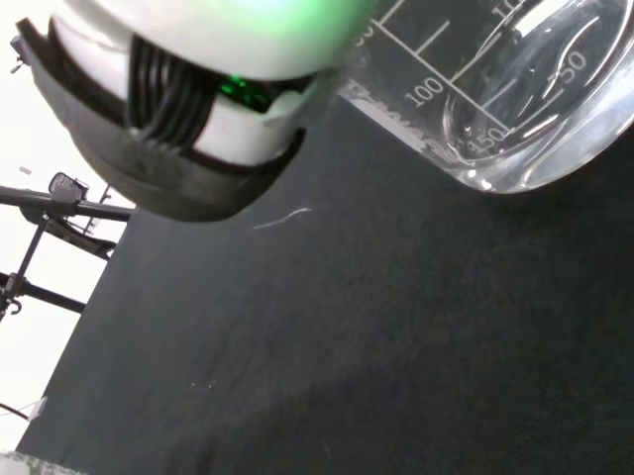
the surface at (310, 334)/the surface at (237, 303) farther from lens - The surface at (237, 303).
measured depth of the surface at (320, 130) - 290 mm.
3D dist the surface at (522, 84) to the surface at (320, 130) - 181 mm.
